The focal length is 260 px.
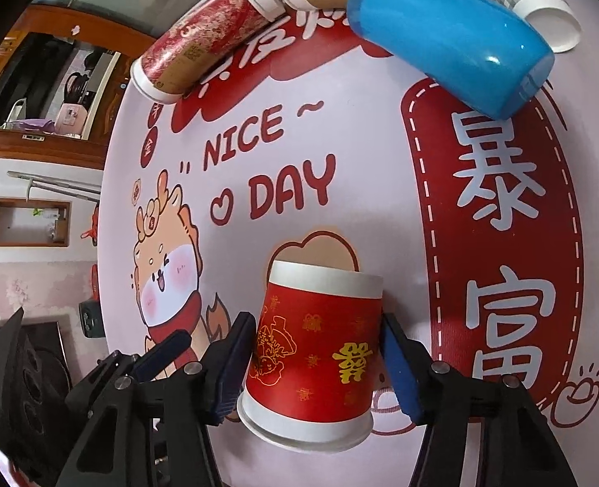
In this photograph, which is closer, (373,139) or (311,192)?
(373,139)

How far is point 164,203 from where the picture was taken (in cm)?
25.9

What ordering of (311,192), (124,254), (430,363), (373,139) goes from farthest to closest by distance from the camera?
1. (124,254)
2. (311,192)
3. (373,139)
4. (430,363)

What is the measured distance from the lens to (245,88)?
0.657 ft

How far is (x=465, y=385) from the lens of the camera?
6.0 cm

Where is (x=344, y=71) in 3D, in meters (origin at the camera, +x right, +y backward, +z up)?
(0.029, -0.149, 0.123)

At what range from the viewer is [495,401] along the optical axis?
0.171ft

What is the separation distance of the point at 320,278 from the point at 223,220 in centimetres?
13.1

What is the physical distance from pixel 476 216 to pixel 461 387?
86 mm

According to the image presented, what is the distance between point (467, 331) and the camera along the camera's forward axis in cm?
10.5

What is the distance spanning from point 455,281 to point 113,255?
0.495 m

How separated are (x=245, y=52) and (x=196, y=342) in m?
0.301

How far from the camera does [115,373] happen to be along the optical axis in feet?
0.443

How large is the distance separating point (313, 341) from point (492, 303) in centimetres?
9.4

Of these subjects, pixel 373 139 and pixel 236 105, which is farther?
pixel 236 105

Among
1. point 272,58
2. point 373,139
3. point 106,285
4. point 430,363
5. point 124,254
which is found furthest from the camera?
point 106,285

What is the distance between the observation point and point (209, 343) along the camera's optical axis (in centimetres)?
20.9

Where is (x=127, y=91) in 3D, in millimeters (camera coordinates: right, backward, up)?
(-465, -467, 407)

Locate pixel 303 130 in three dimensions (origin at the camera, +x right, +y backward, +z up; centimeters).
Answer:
(0.2, -16.4, 7.9)

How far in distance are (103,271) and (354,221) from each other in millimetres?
531

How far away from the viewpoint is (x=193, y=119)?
0.796ft

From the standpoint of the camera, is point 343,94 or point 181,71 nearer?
point 343,94

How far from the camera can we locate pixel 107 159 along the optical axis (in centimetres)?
46.1
